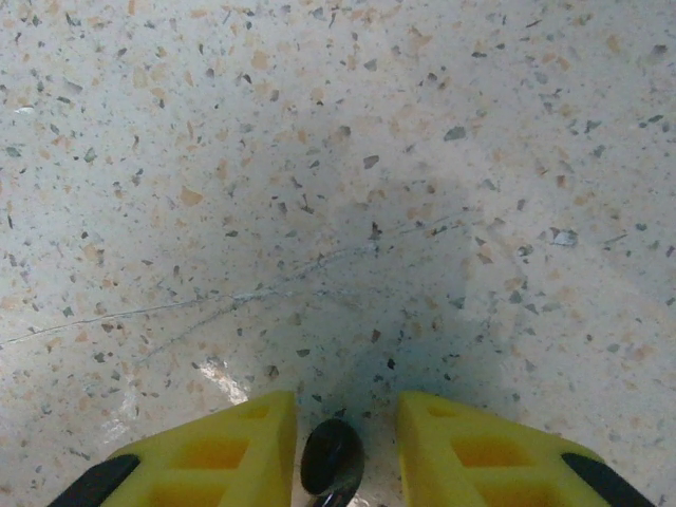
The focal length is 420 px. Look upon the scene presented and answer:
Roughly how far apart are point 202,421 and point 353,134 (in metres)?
0.066

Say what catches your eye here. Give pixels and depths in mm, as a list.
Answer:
- tiny glossy black earbud (333,461): 87 mm

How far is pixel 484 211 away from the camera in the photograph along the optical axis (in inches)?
3.50

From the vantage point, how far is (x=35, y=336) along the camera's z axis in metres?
0.106

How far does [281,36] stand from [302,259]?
0.050 meters

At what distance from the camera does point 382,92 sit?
3.55 inches

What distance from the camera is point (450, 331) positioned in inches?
3.60

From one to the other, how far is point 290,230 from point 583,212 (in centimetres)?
6.3

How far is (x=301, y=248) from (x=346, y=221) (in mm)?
12

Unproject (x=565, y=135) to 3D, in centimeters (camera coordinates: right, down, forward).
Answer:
(4.7, -2.6, 8.6)

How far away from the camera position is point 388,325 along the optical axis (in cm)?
9.3

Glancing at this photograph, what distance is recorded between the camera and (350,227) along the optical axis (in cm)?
9.3

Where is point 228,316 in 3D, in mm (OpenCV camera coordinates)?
(-26, 14, 98)

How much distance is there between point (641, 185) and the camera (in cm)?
8.4

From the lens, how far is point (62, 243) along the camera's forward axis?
10.3 centimetres
